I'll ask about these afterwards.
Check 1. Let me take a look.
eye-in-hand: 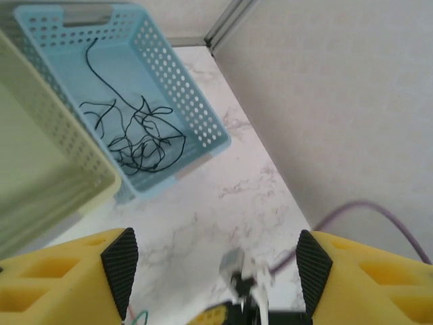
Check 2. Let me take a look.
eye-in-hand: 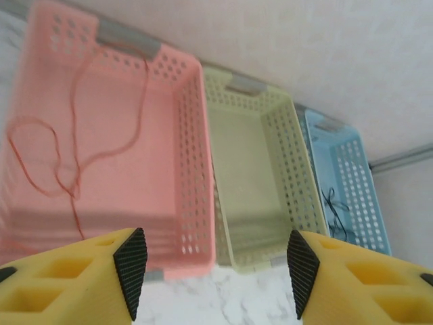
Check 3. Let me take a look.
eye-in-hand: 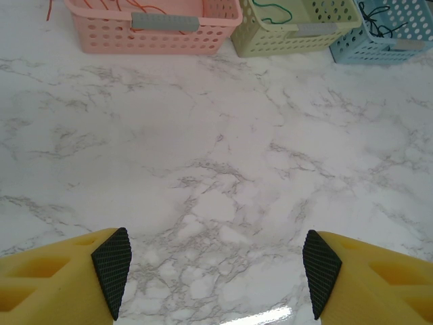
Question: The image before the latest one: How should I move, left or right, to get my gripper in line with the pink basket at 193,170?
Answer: Left, no doubt.

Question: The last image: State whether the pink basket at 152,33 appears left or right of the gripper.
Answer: Left, no doubt.

